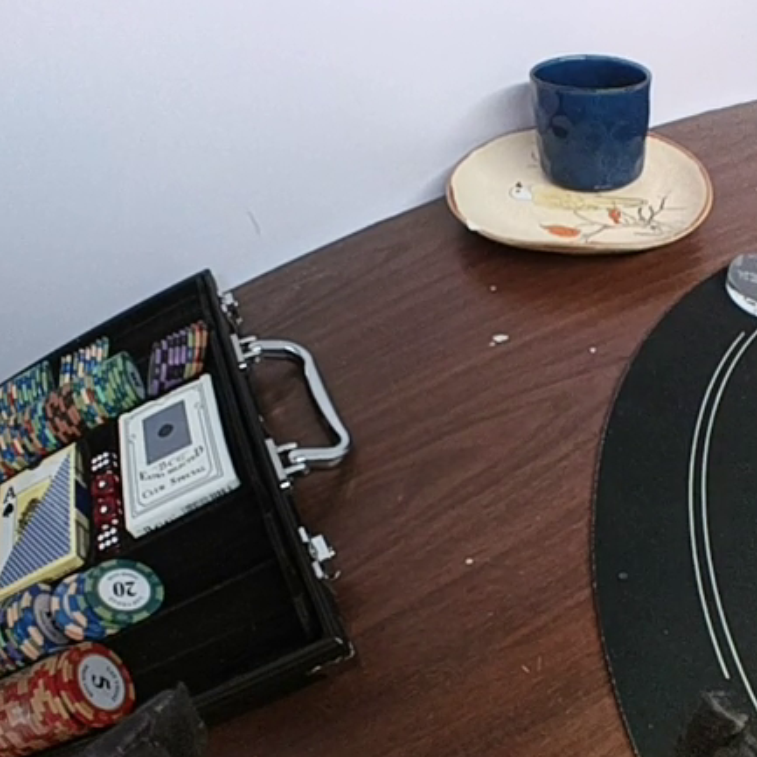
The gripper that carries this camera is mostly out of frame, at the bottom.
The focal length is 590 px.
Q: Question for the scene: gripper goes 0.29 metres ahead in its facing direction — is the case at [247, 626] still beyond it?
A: no
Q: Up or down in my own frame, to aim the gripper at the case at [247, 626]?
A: You'd move down.
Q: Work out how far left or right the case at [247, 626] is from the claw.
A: That's 8.7 centimetres left.
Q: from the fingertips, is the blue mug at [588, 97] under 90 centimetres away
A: yes
